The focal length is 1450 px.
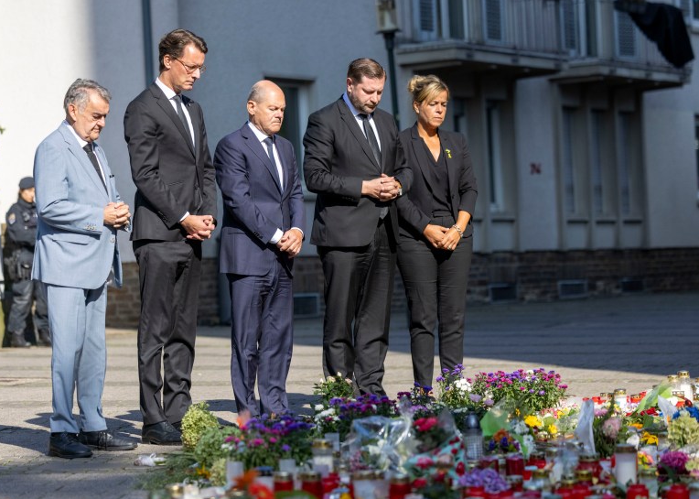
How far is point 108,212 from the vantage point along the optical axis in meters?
7.64

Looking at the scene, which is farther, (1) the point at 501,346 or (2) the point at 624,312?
(2) the point at 624,312

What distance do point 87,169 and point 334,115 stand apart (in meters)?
1.69

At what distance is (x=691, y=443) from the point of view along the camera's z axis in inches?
249

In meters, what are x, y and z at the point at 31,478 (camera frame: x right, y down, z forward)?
(-1.51, 1.08, 6.85)

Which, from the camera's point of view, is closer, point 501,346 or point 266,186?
point 266,186

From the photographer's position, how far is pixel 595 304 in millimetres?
24539

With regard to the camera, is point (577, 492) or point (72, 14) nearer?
point (577, 492)

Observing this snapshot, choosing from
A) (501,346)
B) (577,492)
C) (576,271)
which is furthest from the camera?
(576,271)

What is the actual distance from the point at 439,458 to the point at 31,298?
11781 millimetres

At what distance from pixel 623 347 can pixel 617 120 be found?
15324 millimetres

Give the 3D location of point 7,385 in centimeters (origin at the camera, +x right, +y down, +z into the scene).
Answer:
(-282, 112, 1192)

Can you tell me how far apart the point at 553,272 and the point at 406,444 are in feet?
70.8

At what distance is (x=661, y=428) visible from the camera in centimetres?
701

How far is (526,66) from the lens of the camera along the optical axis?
24.9 meters

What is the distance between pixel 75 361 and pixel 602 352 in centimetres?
719

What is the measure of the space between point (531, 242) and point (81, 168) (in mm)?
19589

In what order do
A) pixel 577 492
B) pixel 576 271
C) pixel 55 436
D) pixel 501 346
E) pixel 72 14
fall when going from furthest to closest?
pixel 576 271 → pixel 72 14 → pixel 501 346 → pixel 55 436 → pixel 577 492

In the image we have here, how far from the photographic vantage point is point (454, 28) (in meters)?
24.9

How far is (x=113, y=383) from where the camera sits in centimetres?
1192

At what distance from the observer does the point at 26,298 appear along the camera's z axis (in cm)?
1666

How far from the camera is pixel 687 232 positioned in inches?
1210

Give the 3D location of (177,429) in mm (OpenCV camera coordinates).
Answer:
(-948, 996, 8003)
